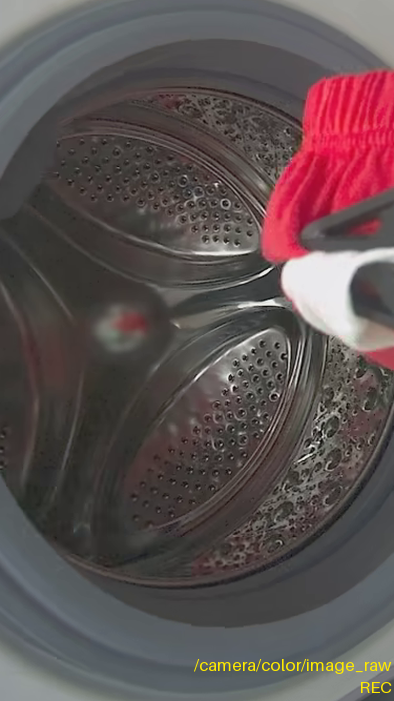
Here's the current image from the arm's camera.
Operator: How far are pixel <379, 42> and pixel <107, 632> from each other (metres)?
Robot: 0.304 meters
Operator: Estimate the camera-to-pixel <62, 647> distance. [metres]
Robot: 0.197 meters
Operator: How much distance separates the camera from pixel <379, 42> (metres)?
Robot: 0.253 meters
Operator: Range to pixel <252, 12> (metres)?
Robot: 0.220 meters
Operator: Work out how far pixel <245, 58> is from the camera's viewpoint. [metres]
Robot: 0.226 meters
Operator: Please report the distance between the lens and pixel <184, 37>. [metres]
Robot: 0.206 meters
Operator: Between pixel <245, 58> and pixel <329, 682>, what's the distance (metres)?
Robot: 0.281 meters
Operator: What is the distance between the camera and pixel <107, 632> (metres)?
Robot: 0.204 meters
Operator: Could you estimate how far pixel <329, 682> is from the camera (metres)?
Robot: 0.233 meters
